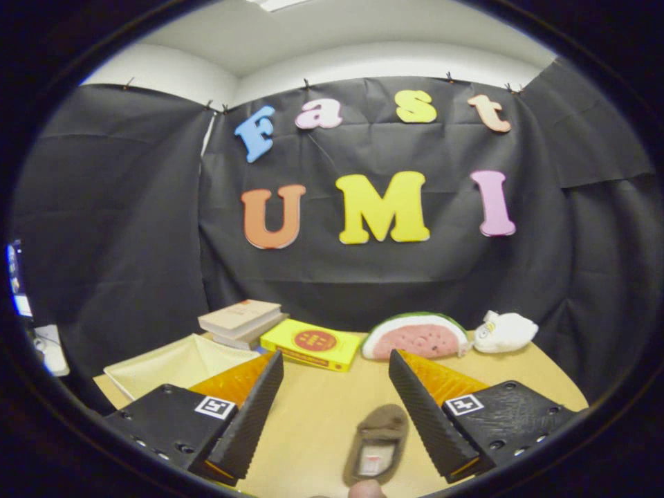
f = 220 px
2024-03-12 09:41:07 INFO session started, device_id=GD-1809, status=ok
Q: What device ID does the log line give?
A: The device ID is GD-1809.
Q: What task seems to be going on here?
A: Picking up a shoe
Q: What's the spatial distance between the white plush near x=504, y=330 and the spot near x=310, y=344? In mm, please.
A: About 553mm.
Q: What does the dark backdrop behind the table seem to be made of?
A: Black fabric
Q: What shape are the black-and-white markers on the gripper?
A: Square
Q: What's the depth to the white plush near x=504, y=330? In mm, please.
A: About 431mm.
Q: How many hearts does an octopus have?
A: An octopus has three hearts.
